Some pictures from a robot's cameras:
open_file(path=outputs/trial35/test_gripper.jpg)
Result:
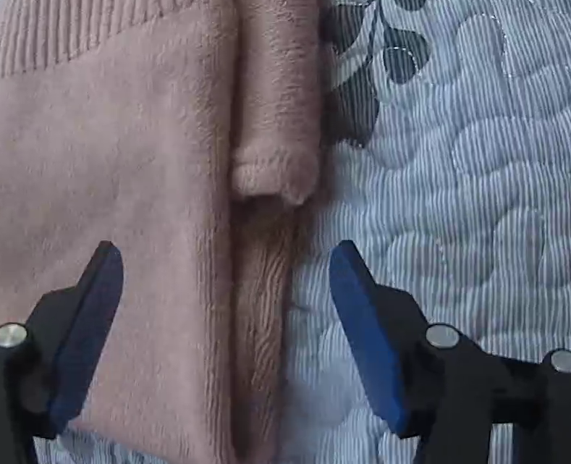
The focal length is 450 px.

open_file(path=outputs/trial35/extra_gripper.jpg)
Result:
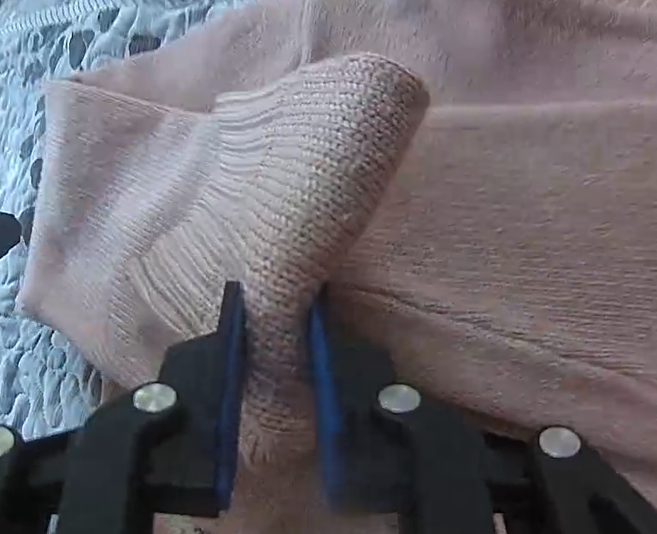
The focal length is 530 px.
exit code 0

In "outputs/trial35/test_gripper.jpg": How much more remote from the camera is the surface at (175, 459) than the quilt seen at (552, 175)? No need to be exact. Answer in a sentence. Taking the quilt seen at (552, 175) as the reference, the surface at (175, 459) is farther away by 4 centimetres.
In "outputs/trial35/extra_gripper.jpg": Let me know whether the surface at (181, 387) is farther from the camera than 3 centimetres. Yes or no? yes
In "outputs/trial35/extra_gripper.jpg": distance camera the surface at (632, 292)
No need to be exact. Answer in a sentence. The distance between the lens and the surface at (632, 292) is 15 centimetres.
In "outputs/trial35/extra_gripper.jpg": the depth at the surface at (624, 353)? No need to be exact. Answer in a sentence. Looking through the camera, the surface at (624, 353) is about 15 centimetres away.
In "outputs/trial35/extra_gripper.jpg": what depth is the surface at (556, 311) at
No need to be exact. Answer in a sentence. Measured from the camera, the surface at (556, 311) is 16 centimetres away.
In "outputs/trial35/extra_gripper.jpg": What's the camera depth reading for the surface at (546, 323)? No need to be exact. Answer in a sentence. Relative to the camera, the surface at (546, 323) sits at a depth of 17 centimetres.
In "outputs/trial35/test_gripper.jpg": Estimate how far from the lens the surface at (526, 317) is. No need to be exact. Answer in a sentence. Along the camera's viewing axis, the surface at (526, 317) is 12 centimetres out.
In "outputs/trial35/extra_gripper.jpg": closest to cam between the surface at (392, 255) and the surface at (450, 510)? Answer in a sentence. Looking at the surface at (392, 255) and the surface at (450, 510), what sits nearer the lens is the surface at (450, 510).
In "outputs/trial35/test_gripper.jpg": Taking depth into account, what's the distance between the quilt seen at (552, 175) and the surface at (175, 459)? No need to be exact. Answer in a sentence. The surface at (175, 459) lies at a distance from the quilt seen at (552, 175) of about 17 centimetres.
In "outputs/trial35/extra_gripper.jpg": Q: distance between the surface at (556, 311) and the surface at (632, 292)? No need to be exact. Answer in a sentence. The segment joining the surface at (556, 311) and the surface at (632, 292) has a length of 3 centimetres.
